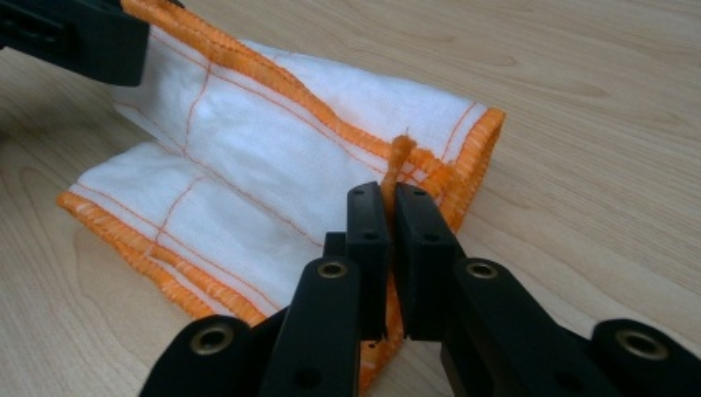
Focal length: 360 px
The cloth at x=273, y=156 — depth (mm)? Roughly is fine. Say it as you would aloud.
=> One hundred twenty-two millimetres.
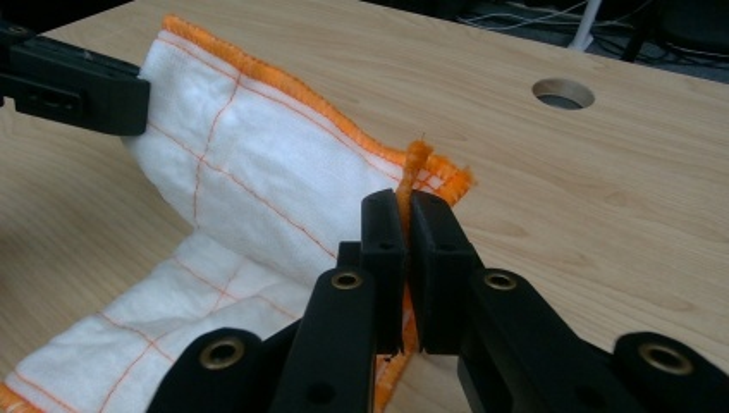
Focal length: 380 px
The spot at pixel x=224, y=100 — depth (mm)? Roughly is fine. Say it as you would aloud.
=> One hundred thirty-four millimetres.
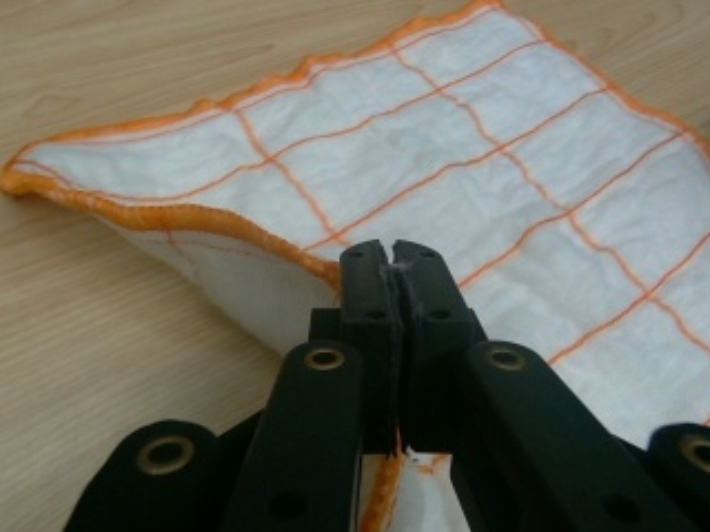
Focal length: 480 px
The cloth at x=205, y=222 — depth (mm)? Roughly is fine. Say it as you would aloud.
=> One hundred forty-two millimetres.
